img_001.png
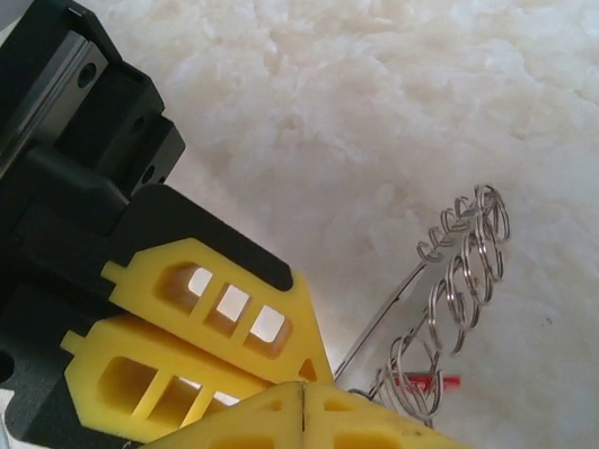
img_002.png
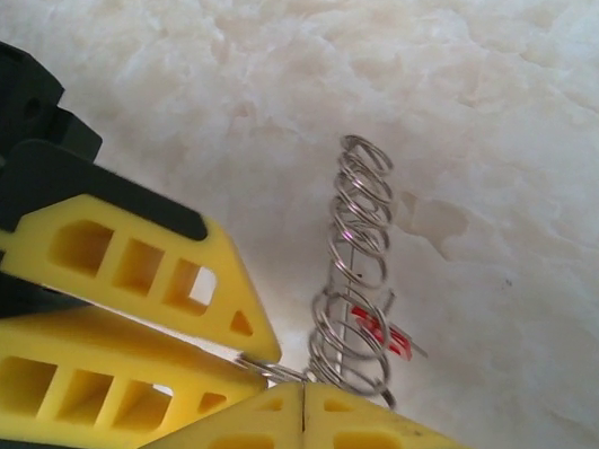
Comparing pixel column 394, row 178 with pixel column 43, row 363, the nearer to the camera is pixel column 43, row 363.
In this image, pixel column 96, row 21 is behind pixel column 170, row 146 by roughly 9 cm.
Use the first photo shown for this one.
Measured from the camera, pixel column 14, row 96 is 9 cm away.
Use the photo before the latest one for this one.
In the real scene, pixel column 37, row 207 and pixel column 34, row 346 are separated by 3 cm, point to point.
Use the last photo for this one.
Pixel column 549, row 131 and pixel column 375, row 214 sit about 10 cm from each other.
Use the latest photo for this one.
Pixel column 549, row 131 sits 24 cm from the camera.
